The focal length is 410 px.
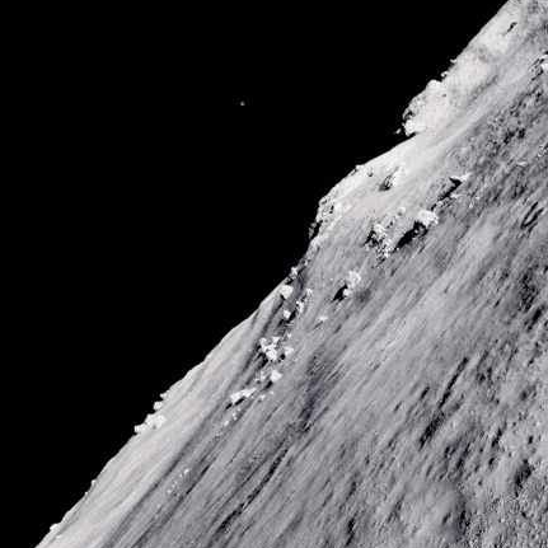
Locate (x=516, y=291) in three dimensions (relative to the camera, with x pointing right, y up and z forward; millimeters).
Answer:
(7042, -494, 13069)

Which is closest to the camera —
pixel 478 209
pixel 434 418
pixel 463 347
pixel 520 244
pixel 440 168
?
pixel 434 418

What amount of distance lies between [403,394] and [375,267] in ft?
101

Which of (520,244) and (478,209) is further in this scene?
(478,209)

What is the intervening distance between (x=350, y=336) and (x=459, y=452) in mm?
18455

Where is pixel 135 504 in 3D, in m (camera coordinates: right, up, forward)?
(-20.33, -33.35, 58.25)

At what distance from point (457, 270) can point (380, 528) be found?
44.8ft

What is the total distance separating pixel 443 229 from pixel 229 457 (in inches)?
842

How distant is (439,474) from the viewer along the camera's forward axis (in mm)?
8571

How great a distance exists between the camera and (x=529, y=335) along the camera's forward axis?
34.0ft

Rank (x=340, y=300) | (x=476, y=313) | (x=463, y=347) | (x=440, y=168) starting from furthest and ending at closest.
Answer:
(x=440, y=168)
(x=340, y=300)
(x=476, y=313)
(x=463, y=347)

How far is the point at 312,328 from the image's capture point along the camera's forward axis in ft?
152

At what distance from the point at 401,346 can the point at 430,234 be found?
59.0ft

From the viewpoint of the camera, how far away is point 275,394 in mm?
32542

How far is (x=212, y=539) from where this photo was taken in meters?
16.2

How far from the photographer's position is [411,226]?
44319mm

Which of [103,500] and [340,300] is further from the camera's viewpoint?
[103,500]

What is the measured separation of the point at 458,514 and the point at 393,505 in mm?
1870

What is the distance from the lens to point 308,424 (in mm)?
18732

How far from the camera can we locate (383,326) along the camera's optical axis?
22142 millimetres

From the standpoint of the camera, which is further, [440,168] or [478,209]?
[440,168]

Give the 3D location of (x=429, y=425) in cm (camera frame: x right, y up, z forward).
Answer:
(363, -361, 1049)

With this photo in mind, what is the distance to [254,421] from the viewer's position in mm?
30288
